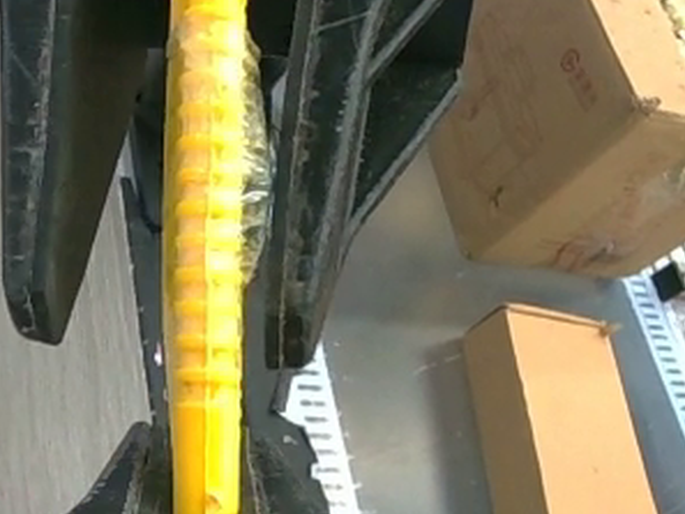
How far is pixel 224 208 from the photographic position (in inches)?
4.33

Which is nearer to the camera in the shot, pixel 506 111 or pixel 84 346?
pixel 84 346

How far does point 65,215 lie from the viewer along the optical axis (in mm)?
120

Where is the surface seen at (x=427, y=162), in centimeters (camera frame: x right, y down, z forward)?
(6.8, -7.6, 76.9)

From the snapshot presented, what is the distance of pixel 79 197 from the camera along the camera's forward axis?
128 mm

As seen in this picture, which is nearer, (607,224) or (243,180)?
(243,180)

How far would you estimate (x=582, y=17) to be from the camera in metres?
0.65

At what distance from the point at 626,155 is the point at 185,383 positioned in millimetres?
578

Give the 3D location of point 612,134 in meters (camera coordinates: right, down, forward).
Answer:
(0.173, -0.078, 0.624)

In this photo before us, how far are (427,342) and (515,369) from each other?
0.07 meters

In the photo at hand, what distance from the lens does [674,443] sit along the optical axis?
2.447ft

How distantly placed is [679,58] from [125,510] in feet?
2.08

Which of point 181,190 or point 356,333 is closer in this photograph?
point 181,190

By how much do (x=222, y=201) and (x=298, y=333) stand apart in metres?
0.02

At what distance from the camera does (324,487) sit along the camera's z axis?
544 millimetres

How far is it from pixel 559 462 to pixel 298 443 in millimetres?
169

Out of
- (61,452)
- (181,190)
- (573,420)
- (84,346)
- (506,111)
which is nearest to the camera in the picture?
(181,190)

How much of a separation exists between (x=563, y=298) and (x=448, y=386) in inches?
6.74

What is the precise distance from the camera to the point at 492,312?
654mm

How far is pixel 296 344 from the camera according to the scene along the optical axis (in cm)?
11.6

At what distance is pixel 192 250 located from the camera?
0.358 ft

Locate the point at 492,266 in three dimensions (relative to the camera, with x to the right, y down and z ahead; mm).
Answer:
(117, 9, 743)

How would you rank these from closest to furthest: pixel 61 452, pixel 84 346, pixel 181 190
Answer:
pixel 181 190, pixel 61 452, pixel 84 346
